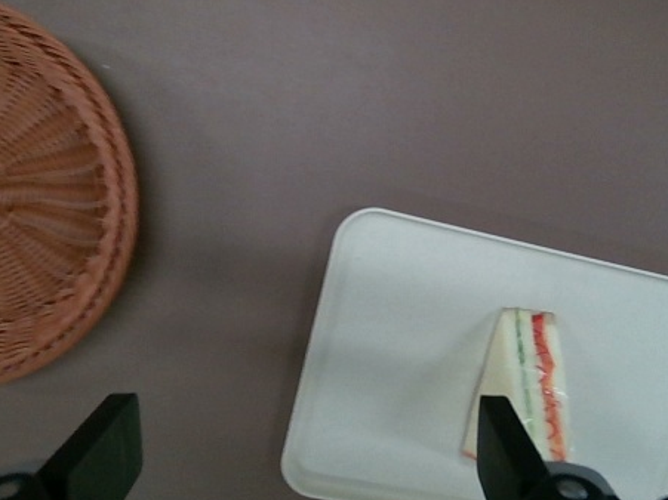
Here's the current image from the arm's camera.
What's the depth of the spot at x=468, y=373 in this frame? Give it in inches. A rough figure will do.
20 in from the camera.
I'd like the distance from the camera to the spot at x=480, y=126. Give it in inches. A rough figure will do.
The camera is 19 in from the spot at x=480, y=126.
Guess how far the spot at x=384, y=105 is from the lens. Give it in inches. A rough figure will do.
19 in.
